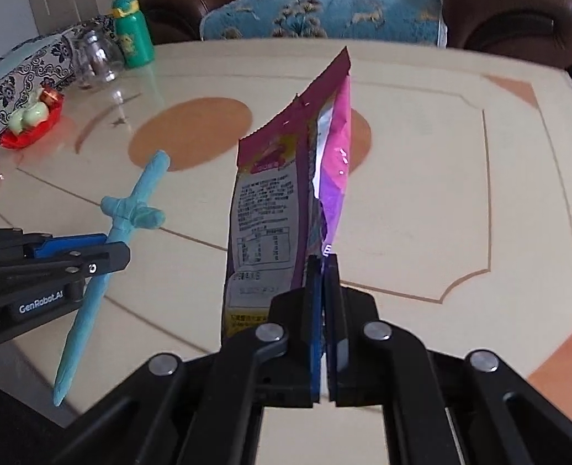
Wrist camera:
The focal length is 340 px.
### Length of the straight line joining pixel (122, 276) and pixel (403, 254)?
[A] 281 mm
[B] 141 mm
A

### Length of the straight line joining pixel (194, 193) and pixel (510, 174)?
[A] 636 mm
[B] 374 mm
B

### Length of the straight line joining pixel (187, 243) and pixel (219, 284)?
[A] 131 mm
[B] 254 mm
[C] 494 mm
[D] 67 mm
D

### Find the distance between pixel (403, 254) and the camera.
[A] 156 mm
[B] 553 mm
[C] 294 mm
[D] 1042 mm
C

